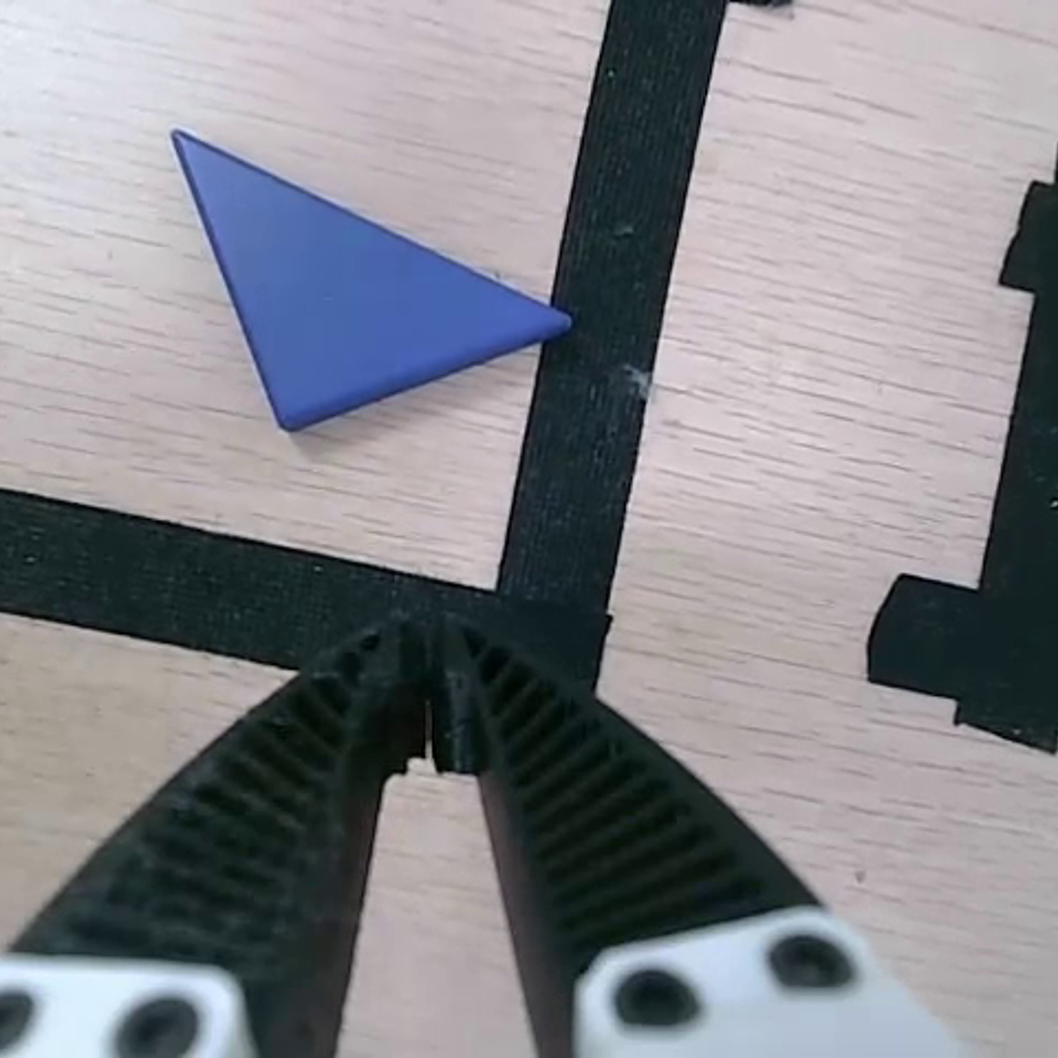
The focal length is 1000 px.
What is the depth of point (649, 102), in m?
0.164
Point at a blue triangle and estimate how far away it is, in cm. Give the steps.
Location: (347, 298)
Opposite edges: (278, 424), (374, 223)
Span in pixels = sqrt((374 - 278)**2 + (424 - 223)**2) = 223 px
True span ~ 3.4 cm
Distance = focal length * true span / span in pixels = 1000 * 3.4 / 223 = 15.2 cm
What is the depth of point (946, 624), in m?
0.166
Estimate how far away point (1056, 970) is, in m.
0.167
